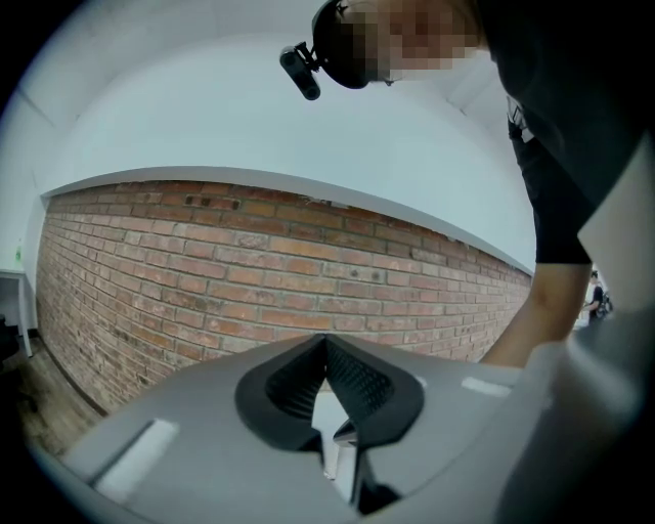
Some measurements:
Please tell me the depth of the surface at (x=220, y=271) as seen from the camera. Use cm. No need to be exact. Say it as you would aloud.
Forty-three centimetres.
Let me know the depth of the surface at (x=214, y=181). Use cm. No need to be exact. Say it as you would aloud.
Forty centimetres.
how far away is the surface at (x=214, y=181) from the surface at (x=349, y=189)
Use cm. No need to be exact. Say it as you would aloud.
Forty-three centimetres.
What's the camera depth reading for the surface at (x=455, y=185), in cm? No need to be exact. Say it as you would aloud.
Fifty-two centimetres.
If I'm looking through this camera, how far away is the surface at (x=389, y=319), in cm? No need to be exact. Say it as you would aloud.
Fifty-three centimetres.
